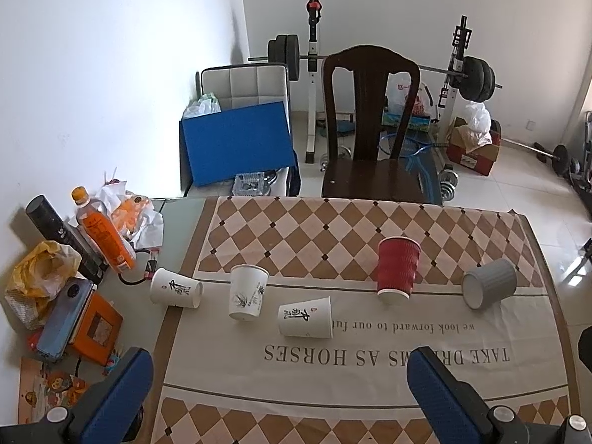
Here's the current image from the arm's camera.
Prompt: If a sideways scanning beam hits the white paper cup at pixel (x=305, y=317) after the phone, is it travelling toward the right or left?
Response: right

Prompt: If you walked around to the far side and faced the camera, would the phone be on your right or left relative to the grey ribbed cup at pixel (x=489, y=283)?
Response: right

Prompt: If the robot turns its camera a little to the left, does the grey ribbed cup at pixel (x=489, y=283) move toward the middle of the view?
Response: no

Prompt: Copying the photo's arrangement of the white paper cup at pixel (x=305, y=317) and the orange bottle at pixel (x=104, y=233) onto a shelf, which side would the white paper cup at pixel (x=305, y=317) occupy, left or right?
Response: right

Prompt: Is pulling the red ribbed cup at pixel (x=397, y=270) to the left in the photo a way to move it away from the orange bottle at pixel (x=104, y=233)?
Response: no

